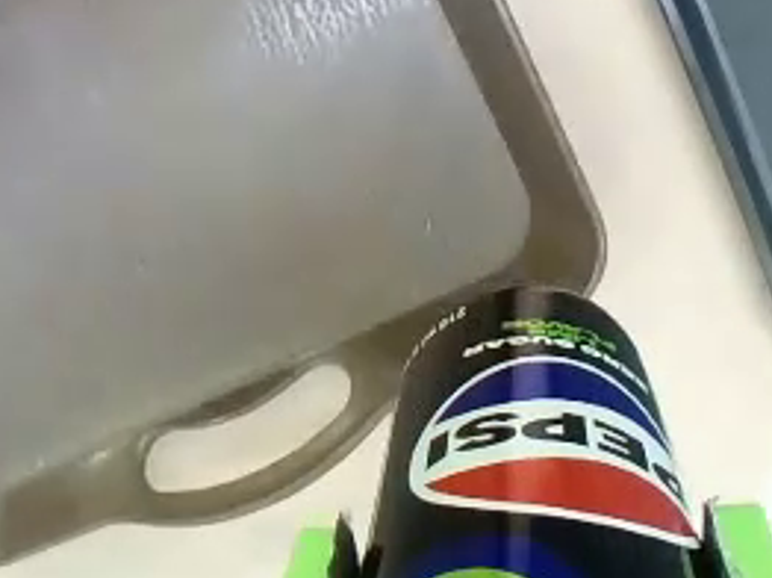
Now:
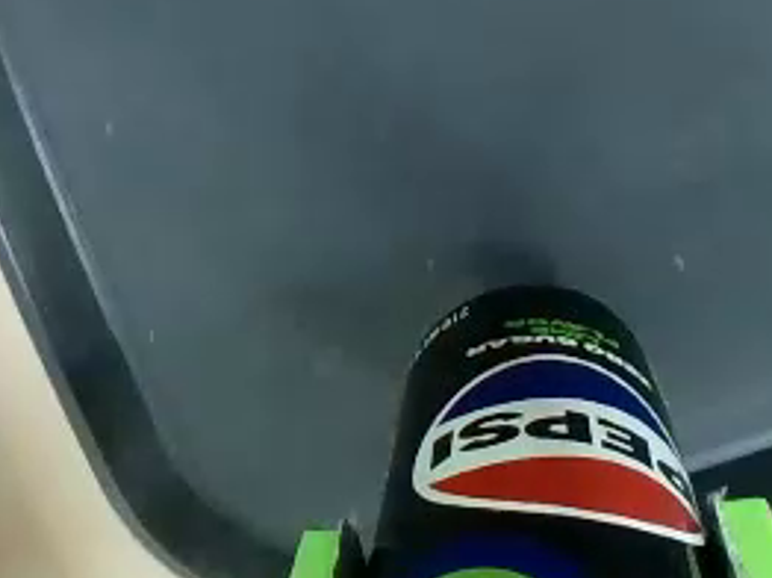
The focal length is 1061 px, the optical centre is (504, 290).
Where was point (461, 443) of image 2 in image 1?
on the gripper
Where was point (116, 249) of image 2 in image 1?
out of view
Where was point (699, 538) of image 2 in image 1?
on the gripper
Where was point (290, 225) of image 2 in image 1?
out of view
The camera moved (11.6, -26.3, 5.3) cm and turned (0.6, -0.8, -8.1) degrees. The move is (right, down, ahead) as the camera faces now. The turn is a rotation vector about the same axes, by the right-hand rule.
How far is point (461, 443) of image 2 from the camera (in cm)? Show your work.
Same point in image 1: it moves with the camera, so can't triangulate
Depth ≈ 14.4 cm
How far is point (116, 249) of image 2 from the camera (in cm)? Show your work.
Same point in image 1: out of view, so can't triangulate
Depth ≈ 22.6 cm
